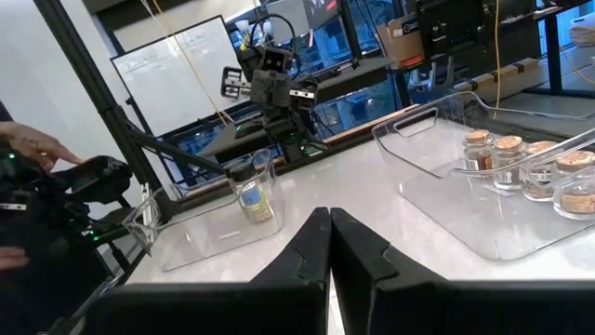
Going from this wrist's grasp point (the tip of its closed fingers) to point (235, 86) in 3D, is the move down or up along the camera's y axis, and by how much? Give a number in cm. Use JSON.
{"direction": "up", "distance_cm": 17.6}

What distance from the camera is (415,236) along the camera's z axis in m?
0.371

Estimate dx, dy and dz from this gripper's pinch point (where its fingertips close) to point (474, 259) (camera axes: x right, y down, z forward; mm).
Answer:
(165, 74, 198)

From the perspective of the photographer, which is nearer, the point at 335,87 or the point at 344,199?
the point at 344,199

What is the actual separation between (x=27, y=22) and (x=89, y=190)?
2843 mm

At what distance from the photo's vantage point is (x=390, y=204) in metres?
0.462

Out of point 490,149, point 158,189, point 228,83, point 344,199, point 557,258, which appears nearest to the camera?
point 557,258

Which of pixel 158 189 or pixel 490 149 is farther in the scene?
pixel 158 189

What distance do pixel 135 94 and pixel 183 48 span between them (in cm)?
57.6

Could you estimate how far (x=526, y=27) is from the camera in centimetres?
264.0

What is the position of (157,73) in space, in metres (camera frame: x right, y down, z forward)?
(-1.251, -0.813, 2.558)

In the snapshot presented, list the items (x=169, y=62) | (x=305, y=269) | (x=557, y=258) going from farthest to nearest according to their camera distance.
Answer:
1. (x=169, y=62)
2. (x=557, y=258)
3. (x=305, y=269)

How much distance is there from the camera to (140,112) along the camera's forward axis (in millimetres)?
2621

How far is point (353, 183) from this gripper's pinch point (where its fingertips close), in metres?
0.474

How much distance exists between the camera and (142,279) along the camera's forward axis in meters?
0.519

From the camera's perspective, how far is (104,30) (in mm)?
2782

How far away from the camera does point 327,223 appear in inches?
3.51

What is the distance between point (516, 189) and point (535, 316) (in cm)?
41.5

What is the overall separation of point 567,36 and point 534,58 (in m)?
0.377

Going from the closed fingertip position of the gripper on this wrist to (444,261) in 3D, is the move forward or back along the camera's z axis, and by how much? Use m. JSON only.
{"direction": "forward", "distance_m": 0.208}

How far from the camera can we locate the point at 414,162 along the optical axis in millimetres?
567

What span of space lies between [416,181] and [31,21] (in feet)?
11.299

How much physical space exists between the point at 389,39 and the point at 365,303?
2.602 meters

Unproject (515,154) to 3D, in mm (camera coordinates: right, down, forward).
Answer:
(256, -17, 360)

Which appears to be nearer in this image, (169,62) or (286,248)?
(286,248)

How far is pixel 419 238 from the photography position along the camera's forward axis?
0.365 m

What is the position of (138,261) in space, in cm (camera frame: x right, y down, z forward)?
(-33.1, 18.4, 59.7)
